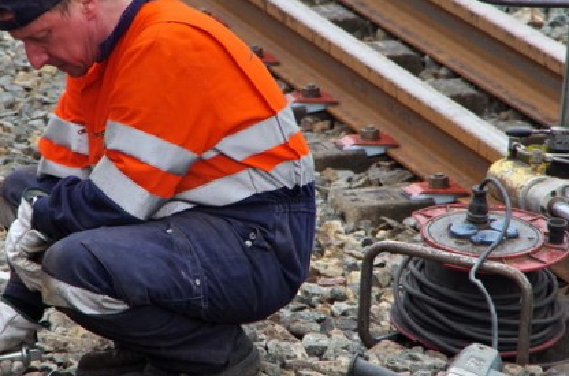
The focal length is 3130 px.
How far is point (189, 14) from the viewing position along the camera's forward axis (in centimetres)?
858

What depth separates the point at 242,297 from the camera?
8634mm

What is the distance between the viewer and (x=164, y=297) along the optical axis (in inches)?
330

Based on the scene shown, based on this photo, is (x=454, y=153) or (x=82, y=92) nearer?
(x=82, y=92)

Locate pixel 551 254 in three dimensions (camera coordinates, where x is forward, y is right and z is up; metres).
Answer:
(9.31, 0.79, -0.20)

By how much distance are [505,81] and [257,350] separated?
4001mm

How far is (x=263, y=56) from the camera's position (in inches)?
552

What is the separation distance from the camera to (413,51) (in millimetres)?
13933

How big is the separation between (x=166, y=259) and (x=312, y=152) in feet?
13.2

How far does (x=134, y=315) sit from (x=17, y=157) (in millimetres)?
3656

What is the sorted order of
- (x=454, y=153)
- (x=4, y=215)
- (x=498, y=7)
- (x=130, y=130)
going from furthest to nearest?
(x=498, y=7) > (x=454, y=153) > (x=4, y=215) > (x=130, y=130)

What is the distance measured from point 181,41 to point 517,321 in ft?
5.25

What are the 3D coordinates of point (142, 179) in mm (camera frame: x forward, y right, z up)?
(8291, -376, 22)

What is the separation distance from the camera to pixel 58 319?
991 centimetres

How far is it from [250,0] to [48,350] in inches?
208

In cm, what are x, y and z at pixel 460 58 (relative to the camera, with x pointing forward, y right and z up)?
(1346, 76, 56)

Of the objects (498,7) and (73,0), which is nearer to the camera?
(73,0)

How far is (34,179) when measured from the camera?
9659mm

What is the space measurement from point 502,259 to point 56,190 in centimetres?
142

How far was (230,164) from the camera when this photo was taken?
28.0 ft

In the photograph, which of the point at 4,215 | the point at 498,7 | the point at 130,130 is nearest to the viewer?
the point at 130,130

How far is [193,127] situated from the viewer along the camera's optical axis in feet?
27.1
